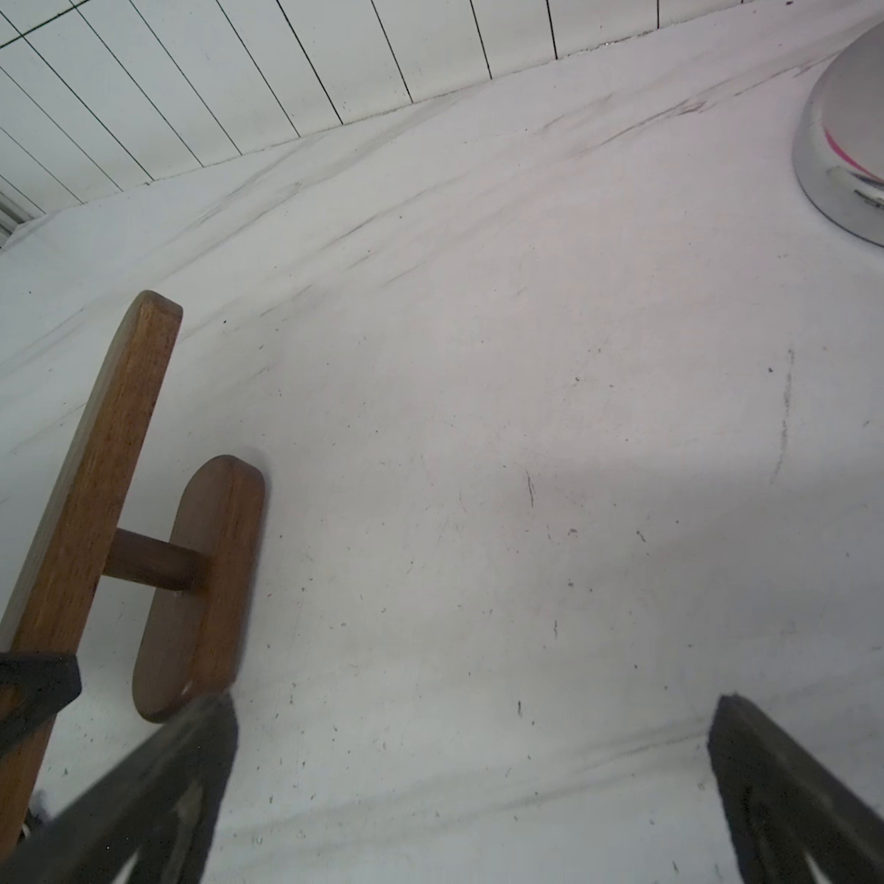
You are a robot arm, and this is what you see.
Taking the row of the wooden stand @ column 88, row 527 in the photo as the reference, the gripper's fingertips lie below it.
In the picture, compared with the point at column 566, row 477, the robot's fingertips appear lower.
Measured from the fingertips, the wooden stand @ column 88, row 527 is 8 inches away.
